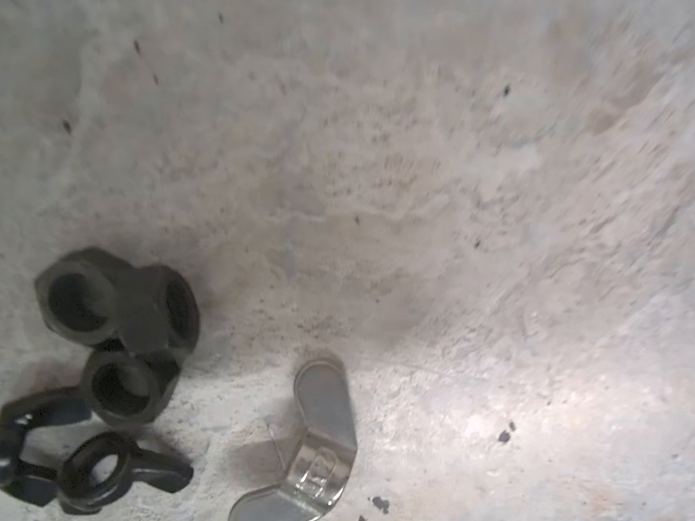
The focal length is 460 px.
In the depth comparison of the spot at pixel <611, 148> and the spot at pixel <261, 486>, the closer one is the spot at pixel <611, 148>.
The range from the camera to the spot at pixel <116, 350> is 128 mm.
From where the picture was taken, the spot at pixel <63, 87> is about 129 mm away.
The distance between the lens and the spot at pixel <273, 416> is 141 mm.
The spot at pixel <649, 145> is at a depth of 122 mm.
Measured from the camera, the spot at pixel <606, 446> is 137 mm away.
